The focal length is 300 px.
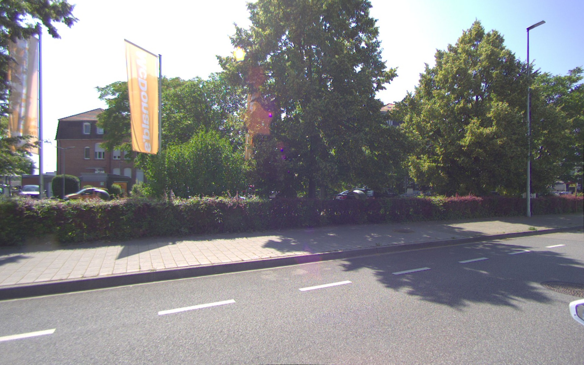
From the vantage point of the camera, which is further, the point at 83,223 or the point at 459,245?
the point at 459,245

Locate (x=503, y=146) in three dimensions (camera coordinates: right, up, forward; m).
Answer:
(10.82, 1.92, 15.48)

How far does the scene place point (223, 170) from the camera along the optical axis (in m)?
10.4

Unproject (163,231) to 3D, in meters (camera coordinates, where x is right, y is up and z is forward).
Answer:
(-3.50, -1.20, 7.99)

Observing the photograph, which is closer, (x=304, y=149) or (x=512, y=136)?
(x=304, y=149)

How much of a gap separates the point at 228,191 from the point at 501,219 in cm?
1223

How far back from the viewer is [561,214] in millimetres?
17192

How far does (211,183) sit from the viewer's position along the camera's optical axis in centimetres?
1217

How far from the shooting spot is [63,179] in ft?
99.1

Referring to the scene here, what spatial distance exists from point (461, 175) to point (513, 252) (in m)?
11.3

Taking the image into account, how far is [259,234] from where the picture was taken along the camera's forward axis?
28.2 ft

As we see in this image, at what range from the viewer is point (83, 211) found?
23.4ft

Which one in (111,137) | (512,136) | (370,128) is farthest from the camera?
(111,137)

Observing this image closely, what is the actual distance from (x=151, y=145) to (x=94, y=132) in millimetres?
51953

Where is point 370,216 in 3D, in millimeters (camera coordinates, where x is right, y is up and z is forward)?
(2873, -1145, 11339)

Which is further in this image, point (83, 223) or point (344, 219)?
point (344, 219)

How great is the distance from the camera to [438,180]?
17515 millimetres

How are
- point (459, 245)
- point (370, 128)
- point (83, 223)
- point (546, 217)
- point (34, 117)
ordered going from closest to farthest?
point (83, 223) < point (459, 245) < point (34, 117) < point (370, 128) < point (546, 217)

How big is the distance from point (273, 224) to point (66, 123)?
5938 cm

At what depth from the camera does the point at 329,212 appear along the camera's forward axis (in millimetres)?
10538

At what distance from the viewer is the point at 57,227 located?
6.90 metres

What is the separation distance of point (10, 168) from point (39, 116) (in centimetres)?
190

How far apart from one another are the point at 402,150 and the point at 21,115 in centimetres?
1294
